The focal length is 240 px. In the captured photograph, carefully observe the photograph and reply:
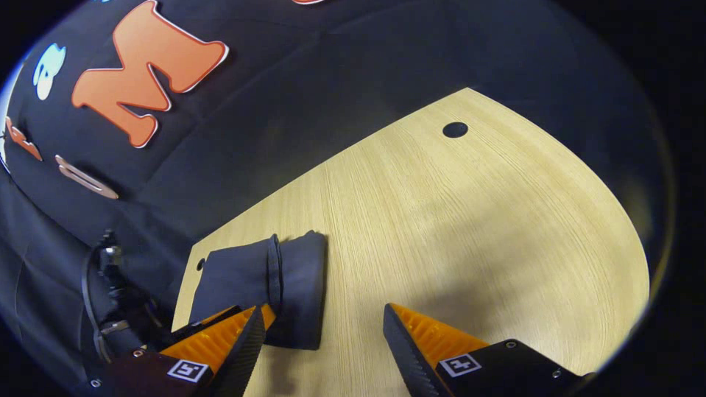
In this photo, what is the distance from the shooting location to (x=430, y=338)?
0.321 feet

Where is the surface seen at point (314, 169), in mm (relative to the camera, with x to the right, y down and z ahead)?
(-100, -87, 616)

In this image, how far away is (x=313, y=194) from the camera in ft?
1.80

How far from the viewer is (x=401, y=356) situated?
0.320ft

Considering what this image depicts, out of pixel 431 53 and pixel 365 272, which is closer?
pixel 365 272

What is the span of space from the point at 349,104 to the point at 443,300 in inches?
18.21

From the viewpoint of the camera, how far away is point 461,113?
0.45 meters

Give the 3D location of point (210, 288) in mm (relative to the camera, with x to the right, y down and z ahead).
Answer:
(-304, 222, 409)

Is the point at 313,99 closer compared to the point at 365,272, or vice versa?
the point at 365,272

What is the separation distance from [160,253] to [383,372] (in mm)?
956

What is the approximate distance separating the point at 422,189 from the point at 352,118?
0.26 meters

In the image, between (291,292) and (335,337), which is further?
(291,292)

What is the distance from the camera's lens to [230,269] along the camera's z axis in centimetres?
43.1

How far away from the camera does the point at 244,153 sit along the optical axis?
1.720 feet

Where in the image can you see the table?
(470, 248)

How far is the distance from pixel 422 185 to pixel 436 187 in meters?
0.03

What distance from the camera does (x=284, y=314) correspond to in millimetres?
324

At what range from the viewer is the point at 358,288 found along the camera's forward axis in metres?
0.33
